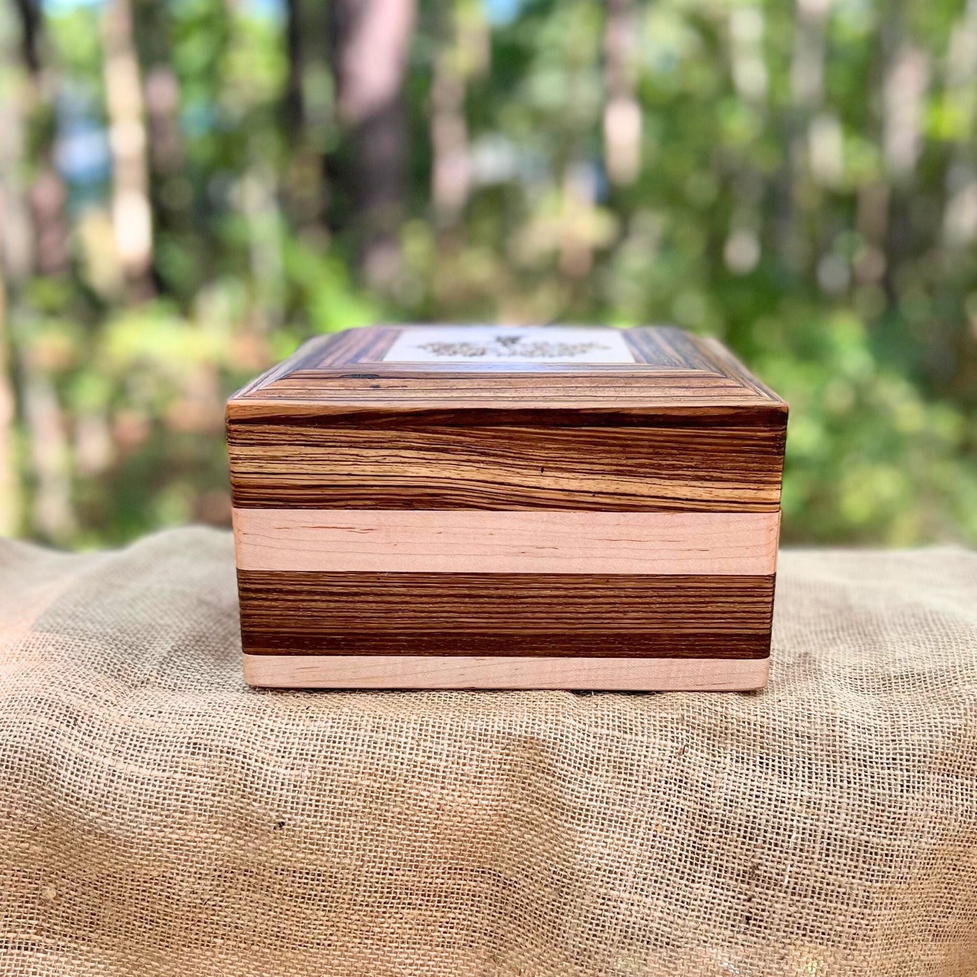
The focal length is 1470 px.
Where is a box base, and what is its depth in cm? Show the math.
Position in the image: (505, 670)
Opposite edges: (247, 670), (763, 674)
Size in the image = sqrt((763 - 247)^2 + (674 - 670)^2) = 516 px
Physical size ≈ 20.8 cm
Depth = focal length * physical size / size in the image = 1470 * 20.8 / 516 = 59.3 cm
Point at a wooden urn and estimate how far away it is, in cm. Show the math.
Position in the image: (508, 509)
Opposite edges: (234, 509), (777, 513)
Size in the image = sqrt((777 - 234)^2 + (513 - 509)^2) = 543 px
Physical size ≈ 21.1 cm
Depth = focal length * physical size / size in the image = 1470 * 21.1 / 543 = 57.1 cm
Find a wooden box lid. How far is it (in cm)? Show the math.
Position in the image: (505, 372)
Opposite edges: (232, 399), (767, 388)
Size in the image = sqrt((767 - 232)^2 + (399 - 388)^2) = 535 px
Physical size ≈ 21.5 cm
Depth = focal length * physical size / size in the image = 1470 * 21.5 / 535 = 59.1 cm
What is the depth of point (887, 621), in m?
0.663
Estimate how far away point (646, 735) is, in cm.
57.2
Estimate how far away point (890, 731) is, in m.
0.575
